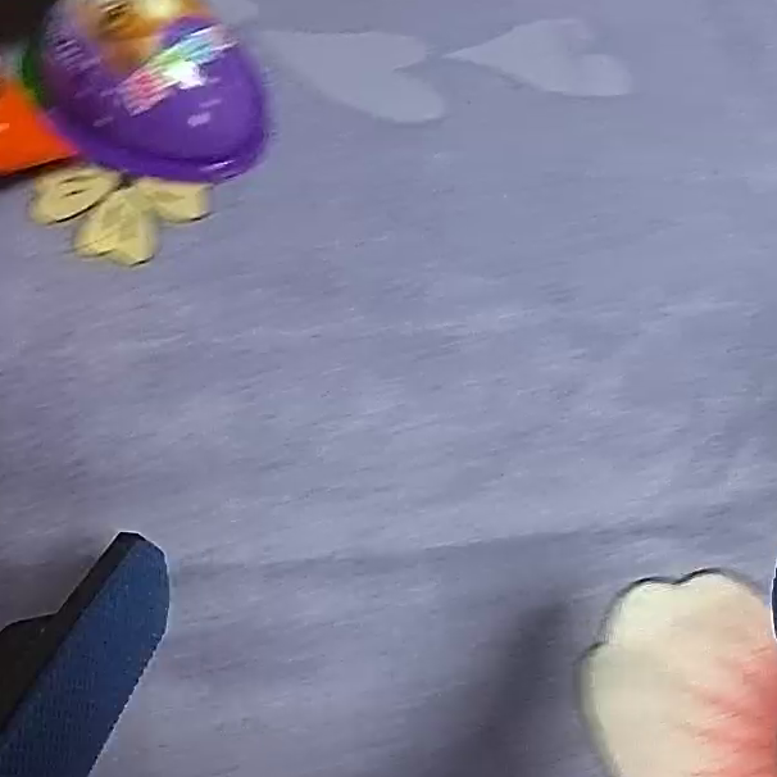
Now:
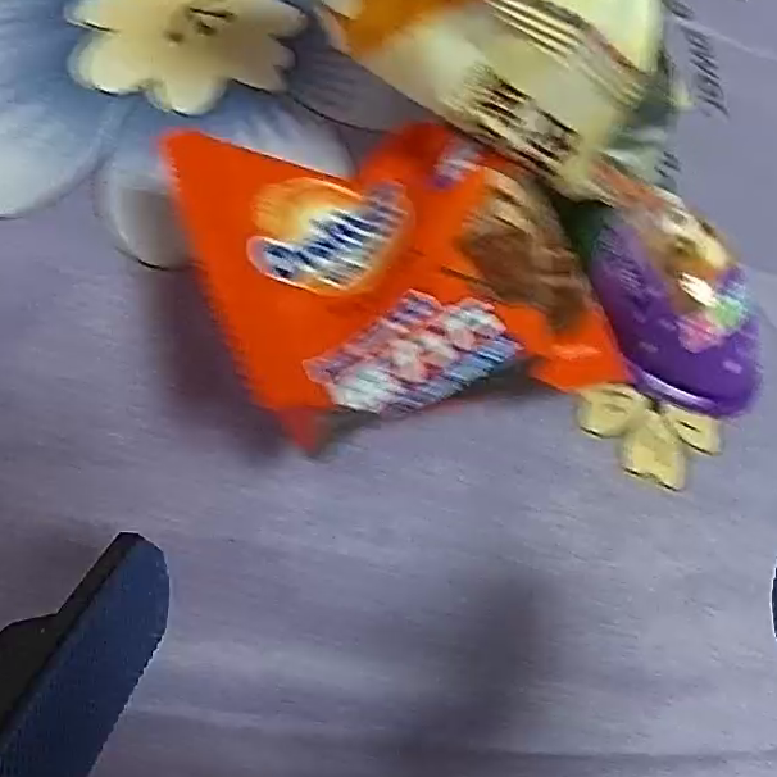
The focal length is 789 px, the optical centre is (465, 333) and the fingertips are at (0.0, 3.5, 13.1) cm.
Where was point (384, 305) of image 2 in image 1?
out of view
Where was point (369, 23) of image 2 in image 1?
out of view
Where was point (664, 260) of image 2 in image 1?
[99, 28]
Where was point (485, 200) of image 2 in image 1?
out of view
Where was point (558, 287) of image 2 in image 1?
out of view
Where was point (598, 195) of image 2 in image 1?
out of view
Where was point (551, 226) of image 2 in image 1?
out of view
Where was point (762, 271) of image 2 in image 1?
[303, 32]
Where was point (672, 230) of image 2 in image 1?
out of view
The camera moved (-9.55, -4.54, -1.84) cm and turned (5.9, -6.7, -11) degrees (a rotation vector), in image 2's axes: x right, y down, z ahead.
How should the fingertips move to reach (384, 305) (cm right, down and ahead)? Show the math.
In image 1: out of view, so can't triangulate
Estimated depth ~ 13.2 cm
Right of the camera = (x - centre x) * depth / focal length = (384 - 465) * 13.2 / 789 = -1.4 cm
Down from the camera = (y - centre y) * depth / focal length = (305 - 333) * 13.2 / 789 = -0.5 cm
Offset = (right, down, depth) - fingertips = (-1.4, -0.5, 13.2) - (0.0, 3.5, 13.1) = (-1.4, -4.0, 0.1) cm
Would closing now pinch that exact spot? no
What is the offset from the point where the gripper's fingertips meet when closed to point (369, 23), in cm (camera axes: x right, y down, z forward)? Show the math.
In image 1: out of view, so can't triangulate
Estimated depth ~ 15.5 cm
Right of the camera ~ -2.0 cm
Down from the camera ~ -6.5 cm
Offset = (right, down, depth) - fingertips = (-2.0, -6.5, 15.5) - (0.0, 3.5, 13.1) = (-2.0, -10.0, 2.4) cm
Would closing now pinch that exact spot? no
